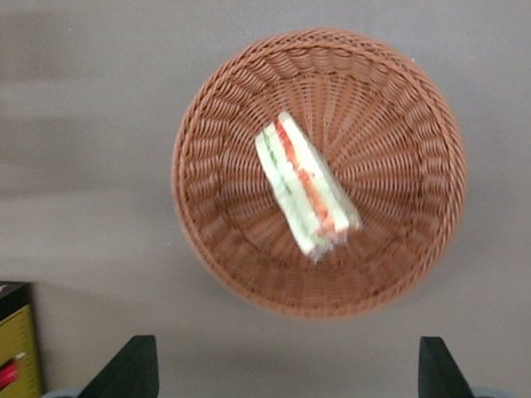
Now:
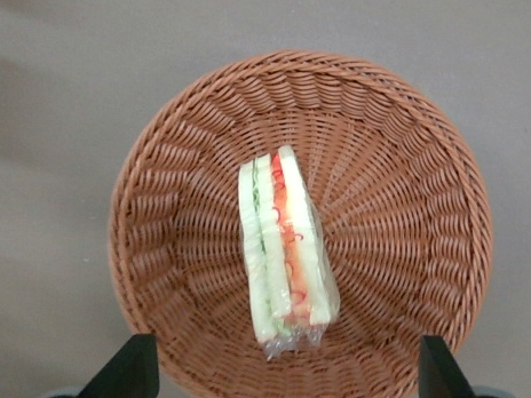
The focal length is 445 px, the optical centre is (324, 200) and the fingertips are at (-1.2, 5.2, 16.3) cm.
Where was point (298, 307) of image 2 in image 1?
[324, 222]
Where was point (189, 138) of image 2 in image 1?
[210, 130]
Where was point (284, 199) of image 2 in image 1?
[293, 152]
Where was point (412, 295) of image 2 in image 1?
[416, 194]
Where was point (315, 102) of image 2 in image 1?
[293, 71]
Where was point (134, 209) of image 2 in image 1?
[190, 195]
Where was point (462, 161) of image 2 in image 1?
[417, 80]
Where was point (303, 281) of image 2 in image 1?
[322, 204]
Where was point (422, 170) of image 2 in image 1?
[392, 95]
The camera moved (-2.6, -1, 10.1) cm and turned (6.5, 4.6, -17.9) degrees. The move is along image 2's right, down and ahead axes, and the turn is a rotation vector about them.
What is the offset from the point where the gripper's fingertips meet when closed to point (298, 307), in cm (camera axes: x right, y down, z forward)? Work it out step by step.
In image 1: (324, 222)
Lens distortion: small
Corrected for the turn = (324, 222) rotated by (-6.5, -4.6, 17.9) degrees = (274, 266)
Parallax in y = 266 − 307 = -41 px
Pixels from centre = 266 − 200 = 66 px
Depth = (focal length × move down − pixels from centre × move ahead) ÷ parallax = (445 × (-1) − 66 × 10.1) ÷ (-41) = (-445 − 666.6) ÷ (-41) = -1111.6 ÷ (-41) = 27.1 cm
Right of the camera = (x − centre x) × depth ÷ focal length = (298 − 324) × 27.1 ÷ 445 = -1.6 cm
Down from the camera = (y − centre y) × depth ÷ focal length = (307 − 200) × 27.1 ÷ 445 = 6.5 cm
Offset = (right, down, depth) − fingertips = (-1.6, 6.5, 27.1) − (-1.2, 5.2, 16.3) = (-0.4, 1.3, 10.8) cm
Between the fingers? no
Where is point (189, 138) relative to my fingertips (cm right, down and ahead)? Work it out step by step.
In image 1: (210, 130)
Lens distortion: small
Corrected for the turn = (210, 130) rotated by (-6.5, -4.6, 17.9) degrees = (193, 142)
Parallax in x = 193 − 189 = 4 px, too small to triangulate
Depth by eye ≈ 35.2 cm
Right of the camera = (x − centre x) × depth ÷ focal length = (189 − 324) × 35.2 ÷ 445 = -10.7 cm
Down from the camera = (y − centre y) × depth ÷ focal length = (138 − 200) × 35.2 ÷ 445 = -4.9 cm
Offset = (right, down, depth) − fingertips = (-10.7, -4.9, 35.2) − (-1.2, 5.2, 16.3) = (-9.5, -10.1, 18.9) cm
Between the fingers? no
